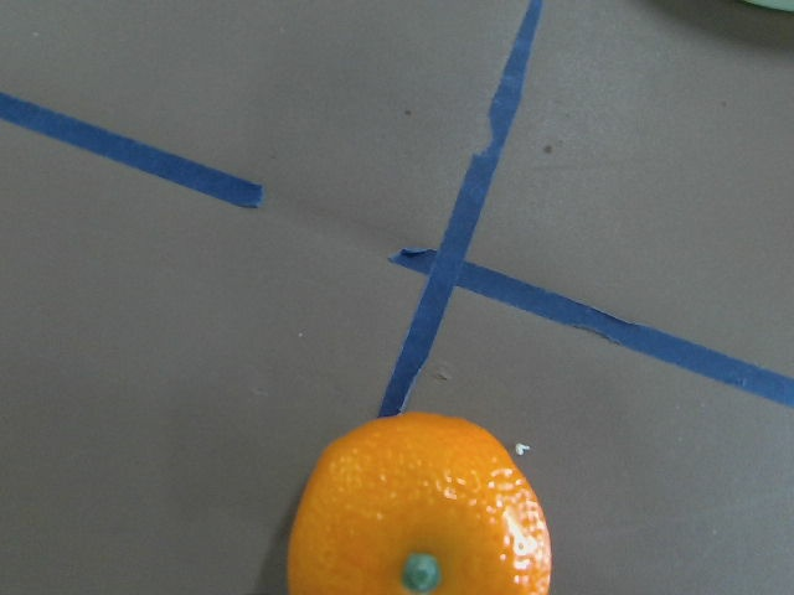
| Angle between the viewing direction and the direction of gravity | 10° |
